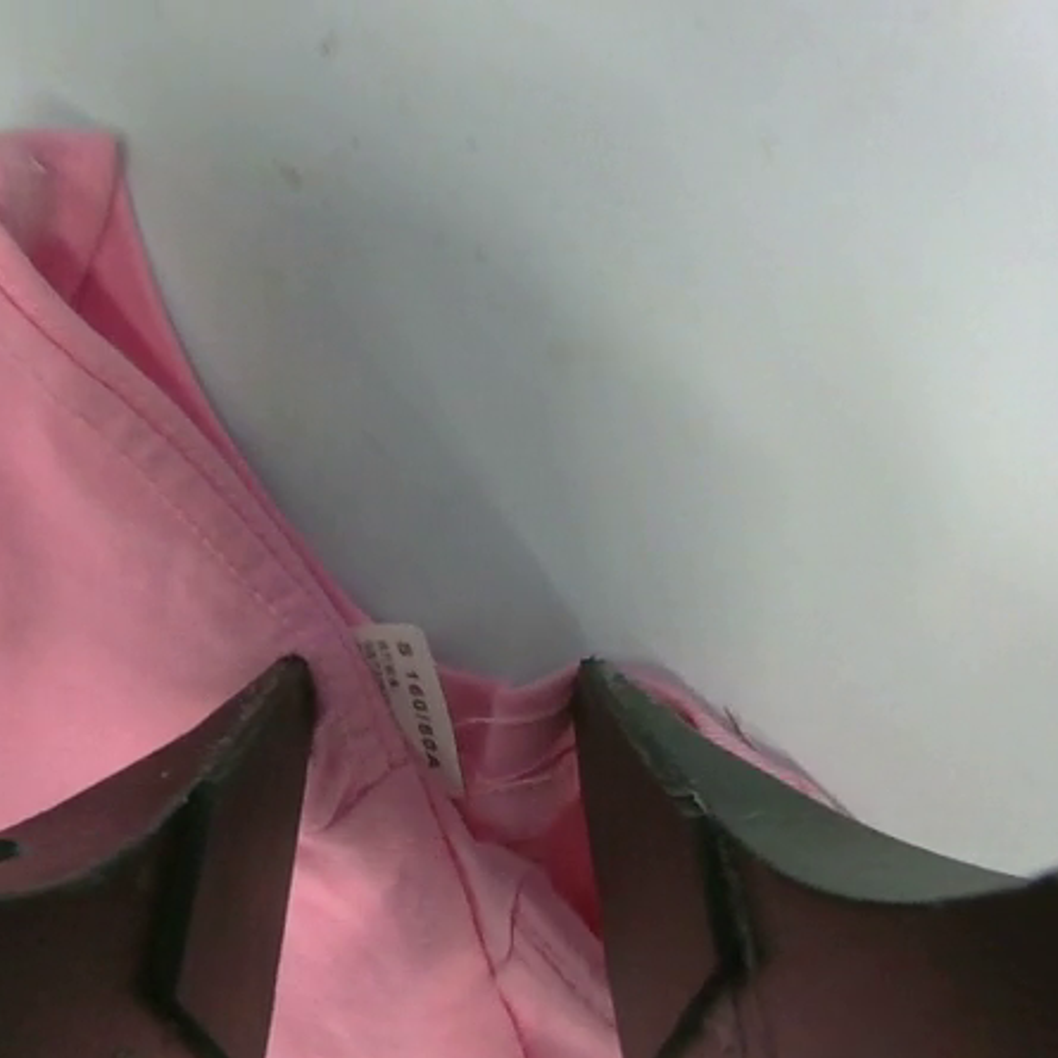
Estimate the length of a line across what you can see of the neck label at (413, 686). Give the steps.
Real size ≈ 2.9 cm
Opposite edges: (382, 623), (462, 782)
Apparent size = √((462 - 382)² + (782 - 623)²) = 178 px
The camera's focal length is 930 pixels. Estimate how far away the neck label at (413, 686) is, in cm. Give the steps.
Depth = focal length × real size / apparent size = 930 × 2.9 / 178 = 15.2 cm
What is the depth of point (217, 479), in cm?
13.7
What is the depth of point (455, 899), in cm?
15.1
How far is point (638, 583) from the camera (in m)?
0.142
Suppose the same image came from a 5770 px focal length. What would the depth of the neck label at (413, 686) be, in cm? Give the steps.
Depth = focal length × real size / apparent size = 5770 × 2.9 / 178 = 94.0 cm
